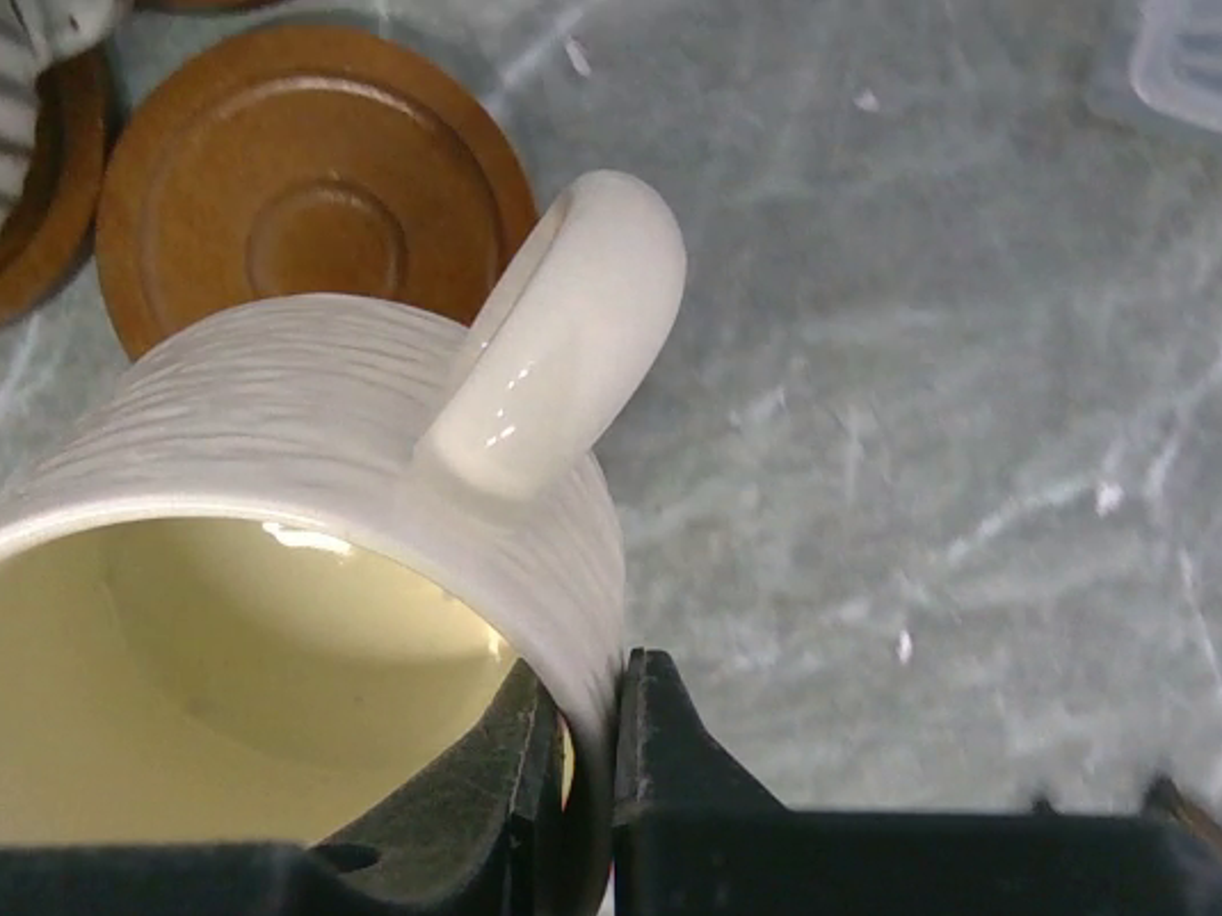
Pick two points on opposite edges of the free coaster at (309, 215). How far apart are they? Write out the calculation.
Physical size ≈ 10.1 cm
Opposite edges: (102, 203), (515, 158)
Apparent size = sqrt((515 - 102)^2 + (203 - 158)^2) = 415 px
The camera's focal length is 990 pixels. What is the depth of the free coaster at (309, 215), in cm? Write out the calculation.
Distance = focal length * physical size / apparent size = 990 * 10.1 / 415 = 24.1 cm
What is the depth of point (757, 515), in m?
0.284
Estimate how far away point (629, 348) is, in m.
0.110
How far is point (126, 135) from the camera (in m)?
0.236
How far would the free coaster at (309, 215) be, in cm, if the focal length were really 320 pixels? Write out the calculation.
Distance = focal length * physical size / apparent size = 320 * 10.1 / 415 = 7.8 cm
